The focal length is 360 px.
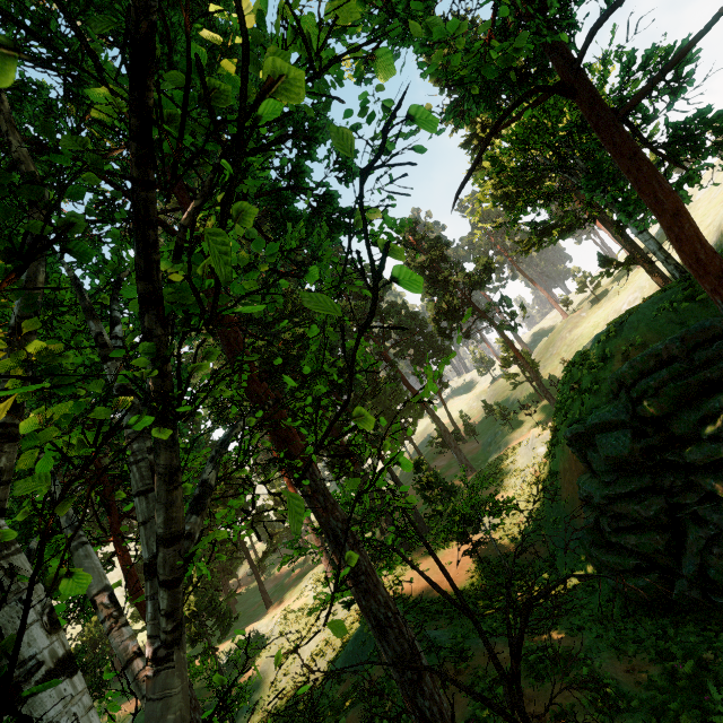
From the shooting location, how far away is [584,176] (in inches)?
413

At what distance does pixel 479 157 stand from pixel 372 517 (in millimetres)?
14534

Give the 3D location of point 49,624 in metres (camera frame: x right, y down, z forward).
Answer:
(-2.67, 2.24, 3.09)

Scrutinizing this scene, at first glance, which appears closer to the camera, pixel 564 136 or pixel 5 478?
pixel 5 478

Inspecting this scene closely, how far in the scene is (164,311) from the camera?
2779mm

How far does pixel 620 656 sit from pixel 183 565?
1364 centimetres

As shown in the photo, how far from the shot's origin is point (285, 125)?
1598cm

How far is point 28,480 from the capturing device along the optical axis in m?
2.28

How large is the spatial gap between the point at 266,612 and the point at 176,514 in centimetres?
4094

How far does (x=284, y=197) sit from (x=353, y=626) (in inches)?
942

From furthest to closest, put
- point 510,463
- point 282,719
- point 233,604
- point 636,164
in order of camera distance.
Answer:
point 233,604 > point 510,463 > point 282,719 > point 636,164

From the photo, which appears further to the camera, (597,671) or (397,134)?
(597,671)

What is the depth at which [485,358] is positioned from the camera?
2923 inches

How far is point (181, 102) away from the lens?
7.79ft

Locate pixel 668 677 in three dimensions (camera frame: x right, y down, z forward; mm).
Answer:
(8040, 8277, 9477)

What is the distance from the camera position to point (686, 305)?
41.6ft

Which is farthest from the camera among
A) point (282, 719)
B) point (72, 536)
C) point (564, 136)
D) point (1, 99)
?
point (282, 719)

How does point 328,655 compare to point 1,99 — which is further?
point 328,655

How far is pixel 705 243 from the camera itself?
8461mm

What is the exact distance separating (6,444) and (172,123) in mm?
3281

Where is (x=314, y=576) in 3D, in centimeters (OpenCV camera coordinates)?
(-441, 2026, 3403)

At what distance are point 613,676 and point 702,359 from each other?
29.9ft

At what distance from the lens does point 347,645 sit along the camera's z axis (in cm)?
1977
